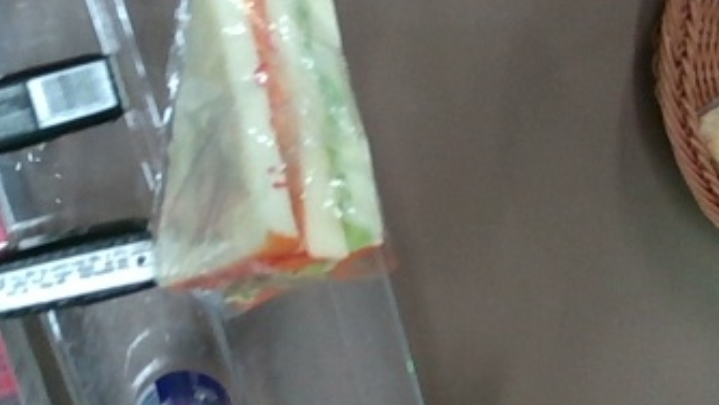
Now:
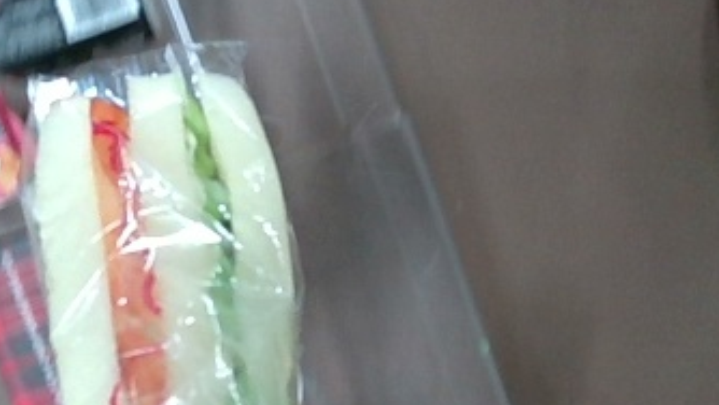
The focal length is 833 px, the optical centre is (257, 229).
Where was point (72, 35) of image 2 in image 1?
[44, 125]
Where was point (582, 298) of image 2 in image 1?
[498, 353]
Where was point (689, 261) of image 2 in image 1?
[594, 321]
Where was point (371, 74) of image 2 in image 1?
hidden
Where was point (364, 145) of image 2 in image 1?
hidden
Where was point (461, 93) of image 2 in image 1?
[400, 159]
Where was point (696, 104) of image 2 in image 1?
[609, 179]
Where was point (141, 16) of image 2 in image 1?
[116, 109]
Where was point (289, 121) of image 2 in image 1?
hidden
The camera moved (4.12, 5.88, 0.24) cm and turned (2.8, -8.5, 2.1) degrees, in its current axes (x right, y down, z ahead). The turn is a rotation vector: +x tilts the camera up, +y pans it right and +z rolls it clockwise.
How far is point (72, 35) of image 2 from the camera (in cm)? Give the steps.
In image 1: (44, 125)
Lens distortion: small
Without the rotation = (44, 125) rotated by (-2.8, 8.5, -2.1) degrees = (170, 174)
Disparity in y = 174 − 35 = 139 px
Pixels from centre = 174 − 229 = -55 px
Depth = (focal length × move down − pixels from centre × move ahead) / disparity = (833 × 5.88 − (-55) × 0.24) / 139 = (4898.04 − (-13.2)) / 139 = 4911.24 / 139 = 35.3 cm
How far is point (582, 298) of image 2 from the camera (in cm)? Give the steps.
In image 1: (498, 353)
Lens distortion: small
Without the rotation = (498, 353) rotated by (-2.8, 8.5, -2.1) degrees = (647, 391)
Disparity in y = 391 − 298 = 93 px
Pixels from centre = 391 − 229 = 162 px
Depth = (focal length × move down − pixels from centre × move ahead) / disparity = (833 × 5.88 − 162 × 0.24) / 93 = (4898.04 − 38.88) / 93 = 4859.16 / 93 = 52.2 cm
